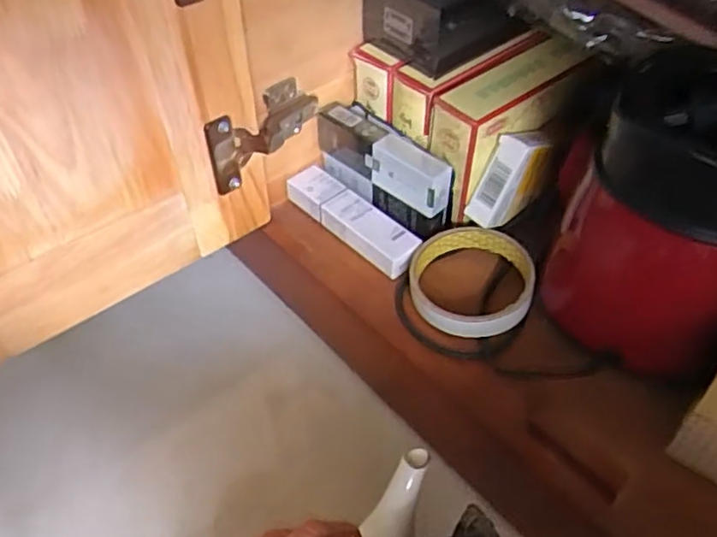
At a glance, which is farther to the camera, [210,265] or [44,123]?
[210,265]

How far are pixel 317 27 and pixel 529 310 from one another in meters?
0.240

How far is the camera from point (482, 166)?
1.499 ft

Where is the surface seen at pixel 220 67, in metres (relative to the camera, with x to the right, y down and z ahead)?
(-0.085, -0.124, 0.404)

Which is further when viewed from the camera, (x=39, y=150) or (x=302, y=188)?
(x=302, y=188)

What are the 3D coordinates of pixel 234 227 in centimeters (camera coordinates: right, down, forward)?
(-9.5, -3.2, 49.6)

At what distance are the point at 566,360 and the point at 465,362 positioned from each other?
0.063 m

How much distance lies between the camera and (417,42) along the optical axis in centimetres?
53.2

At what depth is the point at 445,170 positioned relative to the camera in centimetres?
44.8

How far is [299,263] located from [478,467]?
19.6cm

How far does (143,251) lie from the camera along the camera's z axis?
44.9 cm

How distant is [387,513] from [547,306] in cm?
17.2

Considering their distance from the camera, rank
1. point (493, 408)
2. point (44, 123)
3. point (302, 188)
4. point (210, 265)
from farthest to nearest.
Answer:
point (210, 265) > point (302, 188) > point (493, 408) > point (44, 123)

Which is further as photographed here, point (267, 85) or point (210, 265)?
point (210, 265)

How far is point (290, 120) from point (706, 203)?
27.6cm

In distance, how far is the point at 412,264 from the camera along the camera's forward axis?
1.531ft

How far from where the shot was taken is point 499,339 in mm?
438

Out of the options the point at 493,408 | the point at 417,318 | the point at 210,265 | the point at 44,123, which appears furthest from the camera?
the point at 210,265

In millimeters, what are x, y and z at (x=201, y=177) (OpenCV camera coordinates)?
(-107, -62, 447)

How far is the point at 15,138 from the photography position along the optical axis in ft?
1.163

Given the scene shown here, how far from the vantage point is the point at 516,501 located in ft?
1.394

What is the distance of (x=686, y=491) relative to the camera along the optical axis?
0.359 m

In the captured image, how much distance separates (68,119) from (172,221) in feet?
0.343
